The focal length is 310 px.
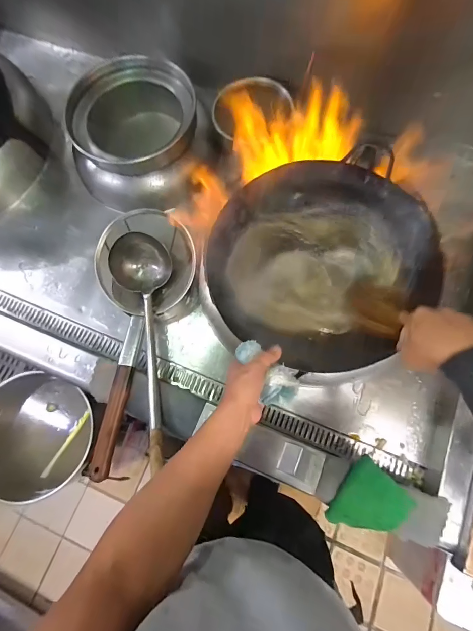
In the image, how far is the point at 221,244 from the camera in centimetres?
61.6

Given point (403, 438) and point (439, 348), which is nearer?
point (439, 348)

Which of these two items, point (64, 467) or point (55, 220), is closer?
point (64, 467)

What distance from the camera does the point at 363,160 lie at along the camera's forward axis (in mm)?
645

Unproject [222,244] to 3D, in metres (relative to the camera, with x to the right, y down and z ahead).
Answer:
(-0.029, -0.142, 0.617)

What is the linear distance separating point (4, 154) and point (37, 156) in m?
0.076

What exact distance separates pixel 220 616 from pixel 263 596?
0.054m

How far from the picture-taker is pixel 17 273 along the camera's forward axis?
0.799 metres

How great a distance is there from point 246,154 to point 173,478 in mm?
600

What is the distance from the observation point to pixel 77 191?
925 mm

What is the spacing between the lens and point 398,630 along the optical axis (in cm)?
111.1

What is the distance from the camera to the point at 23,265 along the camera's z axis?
0.804m

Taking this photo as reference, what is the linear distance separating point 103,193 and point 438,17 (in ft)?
2.881

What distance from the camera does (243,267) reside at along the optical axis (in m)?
0.646

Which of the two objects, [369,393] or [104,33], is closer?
[369,393]

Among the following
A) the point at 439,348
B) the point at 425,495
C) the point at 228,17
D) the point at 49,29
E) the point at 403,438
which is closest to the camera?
the point at 439,348

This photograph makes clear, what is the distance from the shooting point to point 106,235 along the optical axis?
27.92 inches

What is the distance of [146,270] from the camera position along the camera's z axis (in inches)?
29.49

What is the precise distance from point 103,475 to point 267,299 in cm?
46.4

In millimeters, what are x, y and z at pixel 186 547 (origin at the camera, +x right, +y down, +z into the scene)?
(-59, 271, 362)

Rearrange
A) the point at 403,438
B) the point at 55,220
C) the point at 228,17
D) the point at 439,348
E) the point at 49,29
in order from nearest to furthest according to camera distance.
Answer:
the point at 439,348 → the point at 403,438 → the point at 228,17 → the point at 55,220 → the point at 49,29

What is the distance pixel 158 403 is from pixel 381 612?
1241 mm

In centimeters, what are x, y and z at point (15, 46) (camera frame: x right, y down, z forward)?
(-66.4, -80.7, 92.7)
